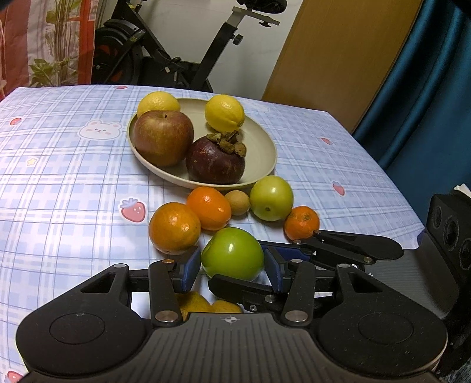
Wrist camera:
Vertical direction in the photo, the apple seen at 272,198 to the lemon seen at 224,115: up.
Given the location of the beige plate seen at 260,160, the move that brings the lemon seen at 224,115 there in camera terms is 47 millimetres right, 60 millimetres down and 6 millimetres forward.
